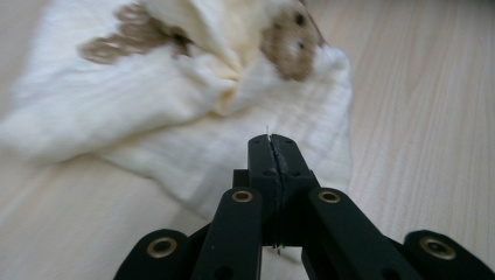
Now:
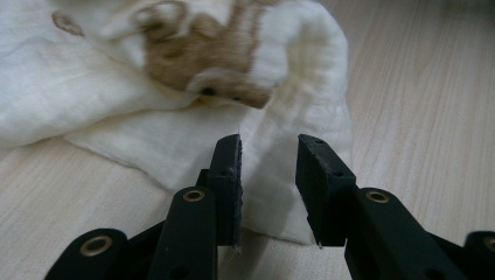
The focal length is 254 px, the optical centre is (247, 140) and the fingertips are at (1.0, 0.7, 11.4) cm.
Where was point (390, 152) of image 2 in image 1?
[383, 166]
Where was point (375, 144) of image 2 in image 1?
[369, 159]
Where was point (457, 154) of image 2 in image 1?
[446, 168]
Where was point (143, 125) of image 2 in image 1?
[159, 141]
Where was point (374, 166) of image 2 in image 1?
[367, 180]
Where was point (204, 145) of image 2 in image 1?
[214, 160]
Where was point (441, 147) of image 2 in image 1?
[432, 161]
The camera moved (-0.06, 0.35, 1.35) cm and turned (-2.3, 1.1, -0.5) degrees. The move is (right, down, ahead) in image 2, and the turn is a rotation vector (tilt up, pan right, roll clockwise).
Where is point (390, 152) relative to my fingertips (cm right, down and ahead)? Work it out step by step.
Same point in image 1: (383, 166)
Lens distortion: small
With the camera's turn undone = (383, 166) rotated by (2.3, -1.1, 0.5) degrees = (376, 157)
Parallax in x = 376 − 390 = -14 px
Pixels from centre = 376 − 247 = 129 px
Depth = (focal length × move right − pixels from centre × move ahead) ÷ parallax = (254 × (-0.06) − 129 × 1.35) ÷ (-14) = (-15.24 − 174.15) ÷ (-14) = -189.39 ÷ (-14) = 13.5 cm
Right of the camera = (x − centre x) × depth ÷ focal length = (390 − 247) × 13.5 ÷ 254 = 7.6 cm
Down from the camera = (y − centre y) × depth ÷ focal length = (152 − 140) × 13.5 ÷ 254 = 0.6 cm
Offset = (right, down, depth) − fingertips = (7.6, 0.6, 13.5) − (1.0, 0.7, 11.4) = (6.6, -0.1, 2.1) cm
Would closing now pinch that exact spot? no
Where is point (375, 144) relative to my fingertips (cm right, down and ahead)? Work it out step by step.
Same point in image 1: (369, 159)
Lens distortion: small
With the camera's turn undone = (369, 159) rotated by (2.3, -1.1, 0.5) degrees = (363, 150)
Parallax in x = 363 − 375 = -12 px
Pixels from centre = 363 − 247 = 116 px
Depth = (focal length × move right − pixels from centre × move ahead) ÷ parallax = (254 × (-0.06) − 116 × 1.35) ÷ (-12) = (-15.24 − 156.6) ÷ (-12) = -171.84 ÷ (-12) = 14.3 cm
Right of the camera = (x − centre x) × depth ÷ focal length = (375 − 247) × 14.3 ÷ 254 = 7.2 cm
Down from the camera = (y − centre y) × depth ÷ focal length = (144 − 140) × 14.3 ÷ 254 = 0.2 cm
Offset = (right, down, depth) − fingertips = (7.2, 0.2, 14.3) − (1.0, 0.7, 11.4) = (6.2, -0.5, 2.9) cm
Would closing now pinch that exact spot? no
